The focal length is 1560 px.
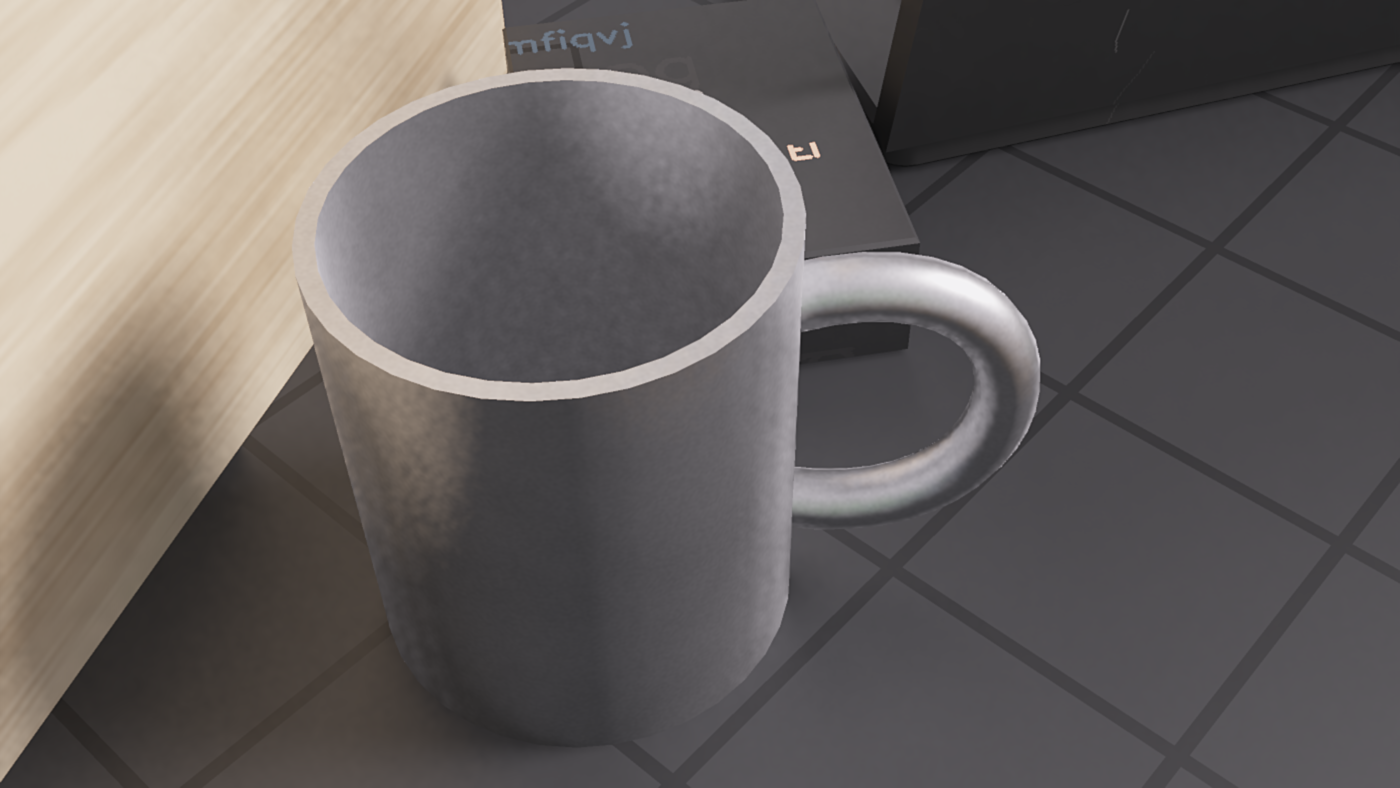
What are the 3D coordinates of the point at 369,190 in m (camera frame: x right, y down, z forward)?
(-0.049, -0.030, 0.230)

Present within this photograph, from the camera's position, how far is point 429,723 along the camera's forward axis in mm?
251

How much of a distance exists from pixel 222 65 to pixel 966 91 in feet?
0.499

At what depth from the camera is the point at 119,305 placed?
0.810 ft

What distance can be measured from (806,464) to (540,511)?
0.302ft

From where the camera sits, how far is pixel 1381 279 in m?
0.320

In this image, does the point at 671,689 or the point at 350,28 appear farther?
the point at 350,28

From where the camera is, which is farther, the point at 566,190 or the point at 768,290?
the point at 566,190

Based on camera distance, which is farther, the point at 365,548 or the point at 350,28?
the point at 350,28

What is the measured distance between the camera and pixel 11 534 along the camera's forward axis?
23.4 cm

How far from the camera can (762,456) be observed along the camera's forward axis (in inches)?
8.69

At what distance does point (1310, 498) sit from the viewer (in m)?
0.280

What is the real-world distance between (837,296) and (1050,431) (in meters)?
0.089

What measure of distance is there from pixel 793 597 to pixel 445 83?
14.7 cm

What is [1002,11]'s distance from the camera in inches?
12.21

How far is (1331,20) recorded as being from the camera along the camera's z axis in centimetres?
34.7

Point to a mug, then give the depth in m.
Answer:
[635, 479], 0.204 m

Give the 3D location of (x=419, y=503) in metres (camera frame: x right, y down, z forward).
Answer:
(-0.038, 0.015, 0.212)
